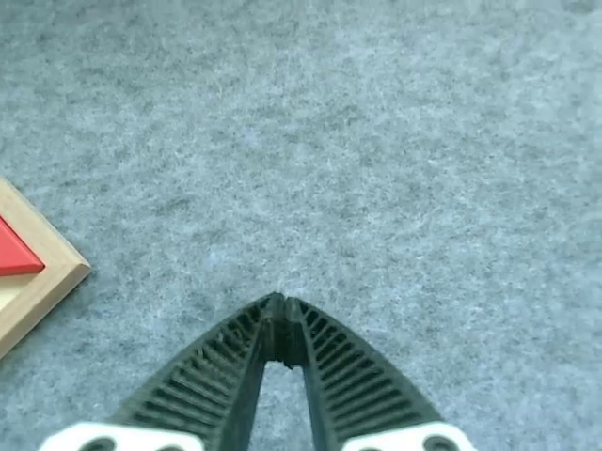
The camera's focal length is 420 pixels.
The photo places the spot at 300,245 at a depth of 0.164 metres.
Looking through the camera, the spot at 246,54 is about 0.200 metres away.
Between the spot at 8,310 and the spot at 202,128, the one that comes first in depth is the spot at 8,310.
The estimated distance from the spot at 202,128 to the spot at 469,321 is 0.134 metres.
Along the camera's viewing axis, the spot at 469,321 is 0.148 metres out.
